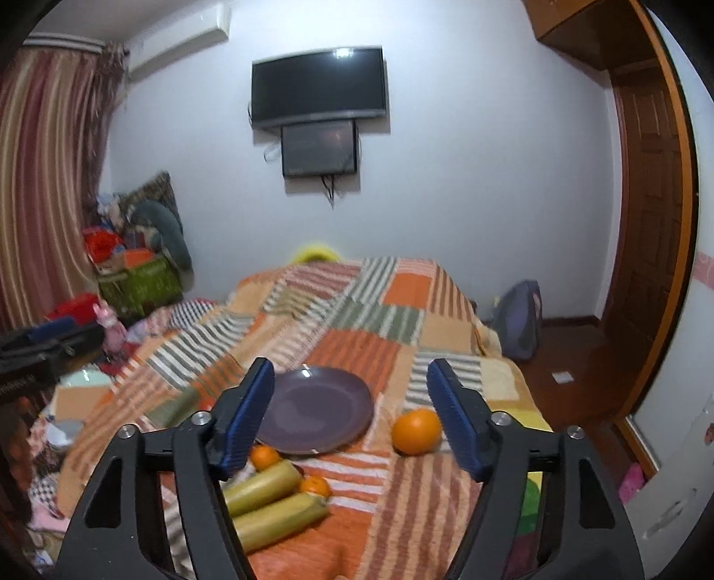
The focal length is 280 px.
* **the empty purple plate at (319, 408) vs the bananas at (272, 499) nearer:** The bananas.
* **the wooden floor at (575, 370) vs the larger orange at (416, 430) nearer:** The larger orange.
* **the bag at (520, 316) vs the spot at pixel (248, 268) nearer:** The bag at (520, 316).
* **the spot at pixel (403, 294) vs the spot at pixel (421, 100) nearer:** The spot at pixel (403, 294).
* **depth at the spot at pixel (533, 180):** 125.9cm.
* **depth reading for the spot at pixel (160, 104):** 120.3cm.
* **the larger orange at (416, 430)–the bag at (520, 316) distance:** 130.8cm.
